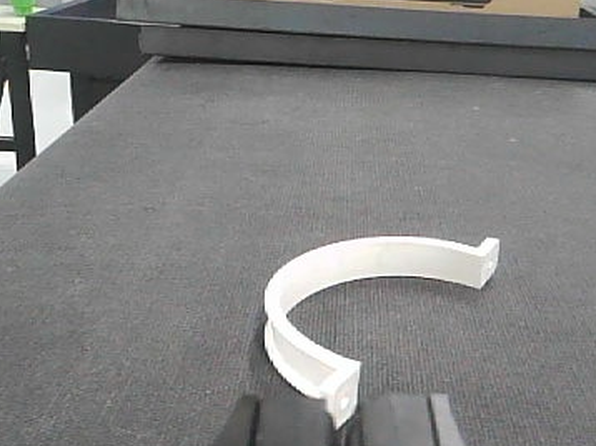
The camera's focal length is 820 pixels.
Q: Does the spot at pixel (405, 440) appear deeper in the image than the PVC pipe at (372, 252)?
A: No
